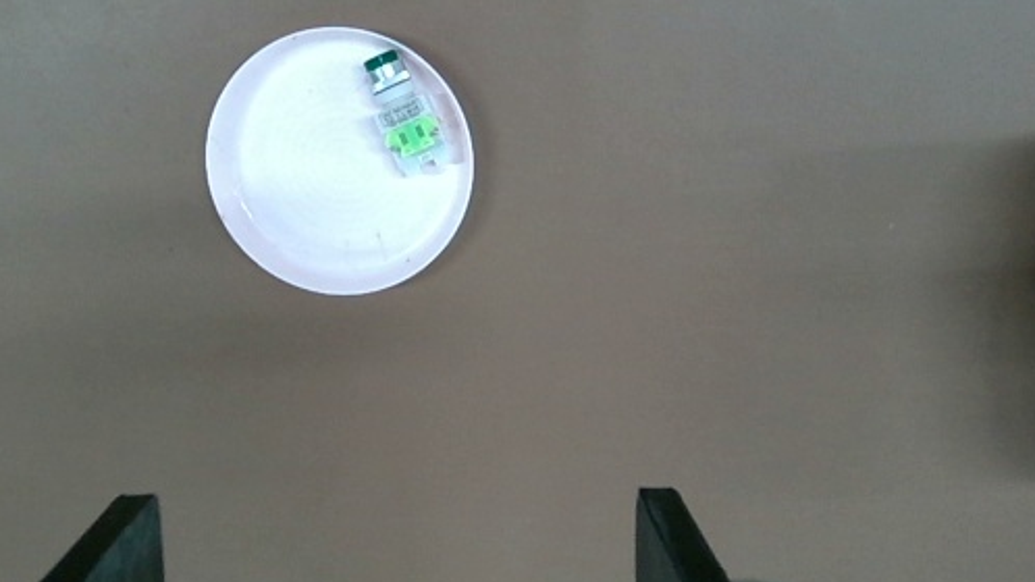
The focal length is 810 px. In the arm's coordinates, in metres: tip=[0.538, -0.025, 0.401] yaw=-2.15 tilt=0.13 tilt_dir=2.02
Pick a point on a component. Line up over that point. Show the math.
Component: pixel (400, 119)
Spot straight below the gripper: (481, 175)
Error right in the image ≈ -0.052 m
Error up in the image ≈ 0.041 m
Image right, in the arm's axes = (cos(yaw), sin(yaw)) = (cos(-2.15), sin(-2.15)) = (-0.547, -0.837)
Image up, in the arm's axes = (-sin(yaw), cos(yaw)) = (0.837, -0.547)
Move = error right × image right + error up × image up = -0.052 × (-0.547, -0.837) + 0.041 × (0.837, -0.547) = (0.063, 0.021) m
Goal = tip + move = (0.538, -0.025) + (0.063, 0.021) = (0.601, -0.004) m
Length of the move = √(0.063² + 0.021²) = 0.066 m
Lined up already (within 0.02 m)? 0.066 ≥ 0.02, so no
